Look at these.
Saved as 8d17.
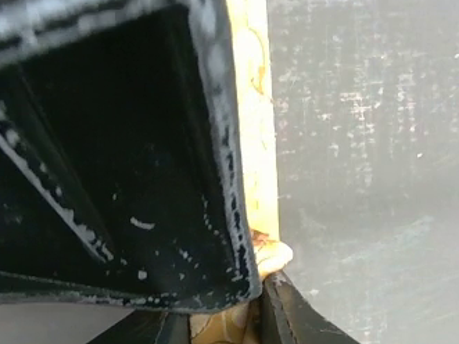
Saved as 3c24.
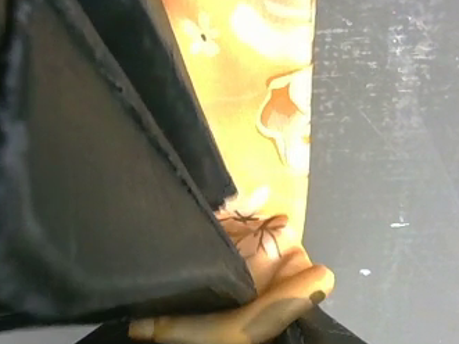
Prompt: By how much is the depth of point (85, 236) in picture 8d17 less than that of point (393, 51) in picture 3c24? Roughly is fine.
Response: 5 cm

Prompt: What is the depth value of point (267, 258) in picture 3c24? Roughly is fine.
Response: 12 cm

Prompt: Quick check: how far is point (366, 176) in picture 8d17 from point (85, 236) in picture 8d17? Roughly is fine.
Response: 9 cm

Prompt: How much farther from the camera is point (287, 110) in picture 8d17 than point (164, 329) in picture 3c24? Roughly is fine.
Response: 5 cm

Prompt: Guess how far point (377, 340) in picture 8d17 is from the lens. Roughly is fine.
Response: 16 cm

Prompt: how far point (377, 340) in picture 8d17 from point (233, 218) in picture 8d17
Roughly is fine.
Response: 10 cm

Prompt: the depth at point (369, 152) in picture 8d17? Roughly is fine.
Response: 15 cm

